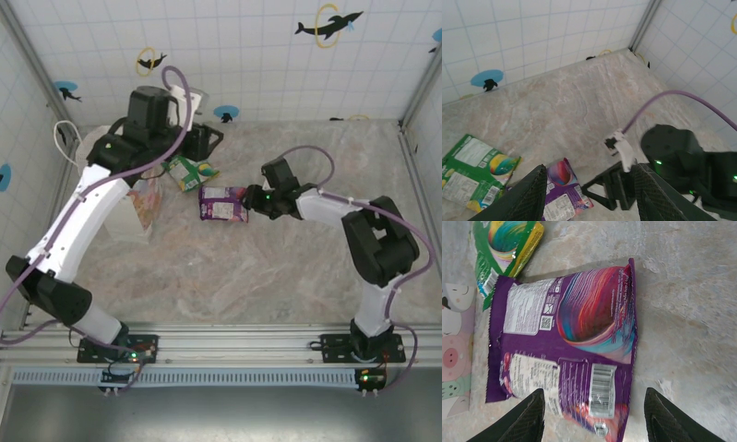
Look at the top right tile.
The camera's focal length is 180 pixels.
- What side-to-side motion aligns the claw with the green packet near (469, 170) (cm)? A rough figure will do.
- 25 centimeters to the left
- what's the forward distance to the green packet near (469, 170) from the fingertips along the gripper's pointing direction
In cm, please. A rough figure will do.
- 20 centimeters
